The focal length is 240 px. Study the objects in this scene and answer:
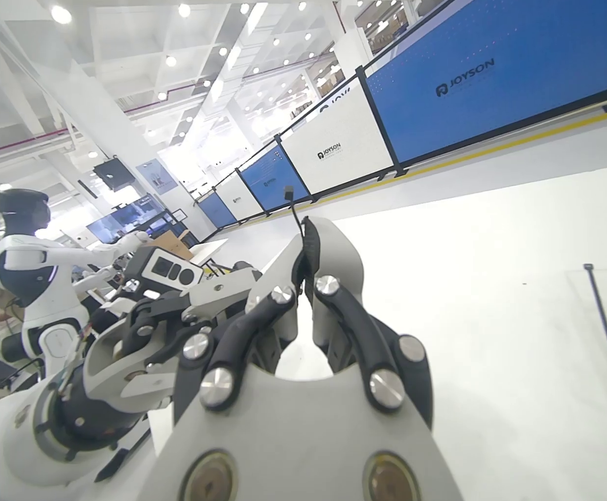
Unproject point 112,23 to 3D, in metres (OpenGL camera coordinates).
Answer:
(-3.252, 3.885, -3.584)

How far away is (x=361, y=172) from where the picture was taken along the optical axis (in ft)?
8.559

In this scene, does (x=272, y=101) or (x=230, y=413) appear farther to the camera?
(x=272, y=101)

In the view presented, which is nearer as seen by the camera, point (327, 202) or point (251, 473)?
point (251, 473)

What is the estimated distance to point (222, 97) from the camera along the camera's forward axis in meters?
5.199

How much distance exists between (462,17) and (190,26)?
5009mm

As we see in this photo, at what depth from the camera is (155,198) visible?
14.831ft

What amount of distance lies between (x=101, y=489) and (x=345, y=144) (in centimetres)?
326.5

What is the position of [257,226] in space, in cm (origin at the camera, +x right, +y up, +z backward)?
(-74.2, 42.7, -382.0)

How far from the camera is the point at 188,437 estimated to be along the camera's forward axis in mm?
55

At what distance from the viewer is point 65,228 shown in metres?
4.352

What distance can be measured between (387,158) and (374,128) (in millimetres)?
356

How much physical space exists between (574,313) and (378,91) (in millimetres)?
2386

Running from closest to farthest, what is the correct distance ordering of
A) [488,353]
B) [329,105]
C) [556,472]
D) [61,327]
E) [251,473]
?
[251,473] < [556,472] < [488,353] < [61,327] < [329,105]

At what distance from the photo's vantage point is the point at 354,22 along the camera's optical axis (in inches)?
166.00

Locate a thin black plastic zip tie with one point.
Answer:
[292, 205]

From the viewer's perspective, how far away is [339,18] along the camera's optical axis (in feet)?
13.512

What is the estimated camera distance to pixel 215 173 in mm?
5647
